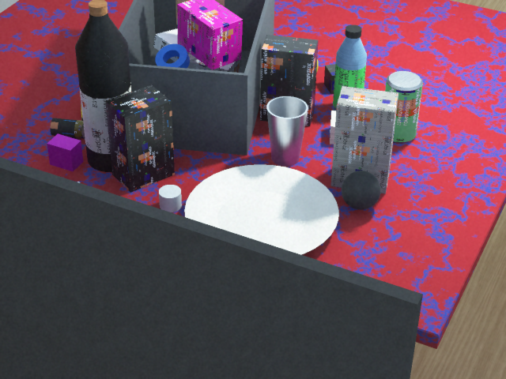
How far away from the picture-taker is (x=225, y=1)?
82.60 inches

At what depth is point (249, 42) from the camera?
2148 millimetres

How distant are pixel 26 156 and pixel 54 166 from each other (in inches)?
2.53

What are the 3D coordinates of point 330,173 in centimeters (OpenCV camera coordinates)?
(13.9, -2.9, 182.4)

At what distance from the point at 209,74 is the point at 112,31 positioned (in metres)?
0.19

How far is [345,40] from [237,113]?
25.5 cm

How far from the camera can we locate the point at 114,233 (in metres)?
1.37

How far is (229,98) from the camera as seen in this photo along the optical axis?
1.79 meters

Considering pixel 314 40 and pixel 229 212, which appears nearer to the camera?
pixel 229 212

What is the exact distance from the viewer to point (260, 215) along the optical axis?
1.72 m

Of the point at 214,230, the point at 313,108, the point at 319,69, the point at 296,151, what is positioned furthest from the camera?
the point at 319,69

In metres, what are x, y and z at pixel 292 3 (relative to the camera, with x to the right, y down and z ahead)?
(0.092, -0.428, 2.342)

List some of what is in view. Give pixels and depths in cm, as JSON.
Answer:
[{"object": "box", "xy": [141, 137], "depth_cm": 172.2}]

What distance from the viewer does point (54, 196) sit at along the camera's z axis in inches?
54.56

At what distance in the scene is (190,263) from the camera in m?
1.34

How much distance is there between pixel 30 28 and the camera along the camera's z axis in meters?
2.23

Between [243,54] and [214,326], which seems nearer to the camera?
[214,326]

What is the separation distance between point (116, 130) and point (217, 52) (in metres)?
0.26
